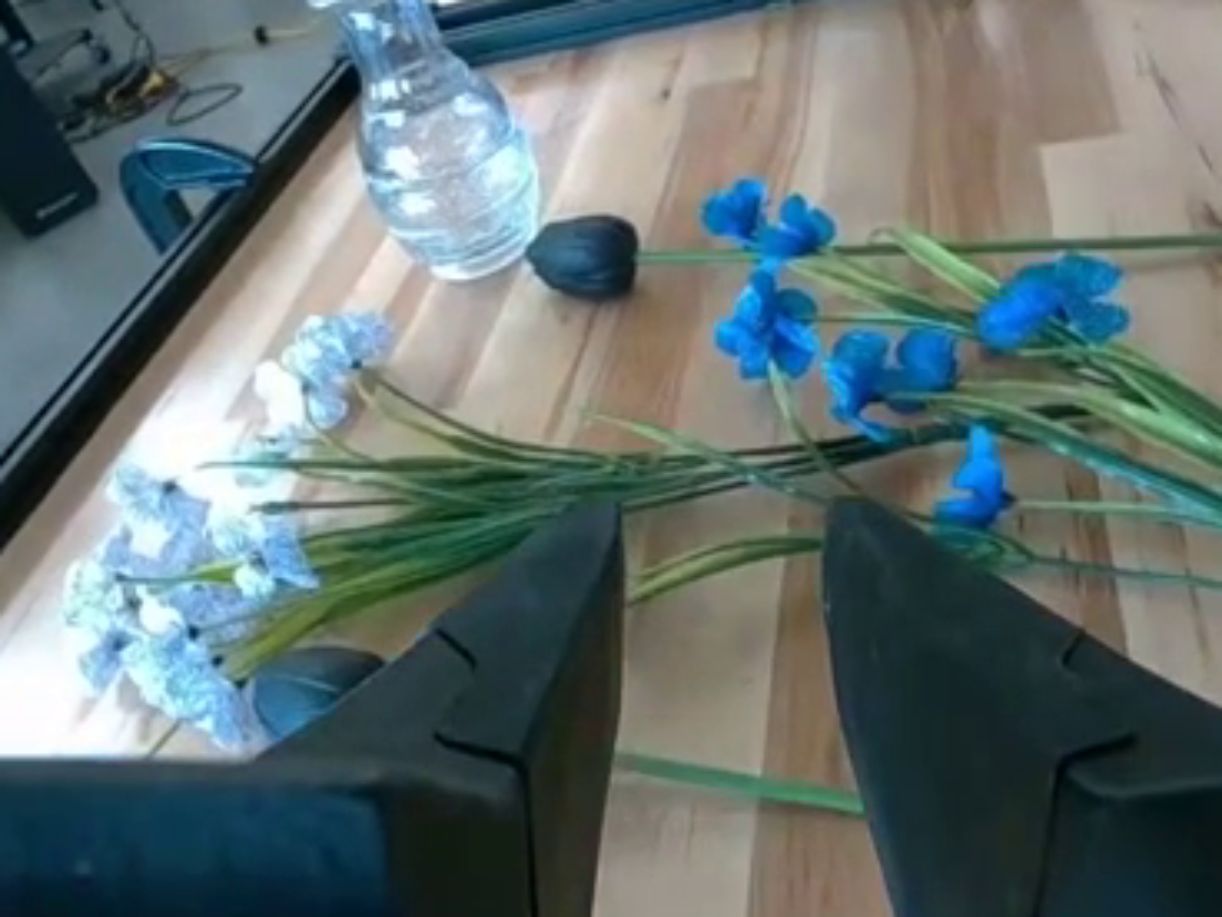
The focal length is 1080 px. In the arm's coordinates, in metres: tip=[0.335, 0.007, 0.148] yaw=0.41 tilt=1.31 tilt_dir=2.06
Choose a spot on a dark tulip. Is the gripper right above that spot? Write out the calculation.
Dark tulip: at (579, 254)
Going straight down, the gripper lands: below the image
Offset right in the image ≈ -0.071 m
Offset up in the image ≈ 0.297 m
Image right, in the arm's axes = (cos(yaw), sin(yaw)) = (cos(0.41), sin(0.41)) = (0.917, 0.399)
Image up, in the arm's axes = (-sin(yaw), cos(yaw)) = (-0.399, 0.917)
Move = offset right · image right + offset up · image up = -0.071 · (0.917, 0.399) + 0.297 · (-0.399, 0.917) = (-0.184, 0.244) m
New position = tip + move = (0.335, 0.007) + (-0.184, 0.244) = (0.151, 0.251) m
Length of the move = √((-0.184)² + 0.244²) = 0.306 m
Lined up (within 0.02 m)? 0.306 ≥ 0.02, so no
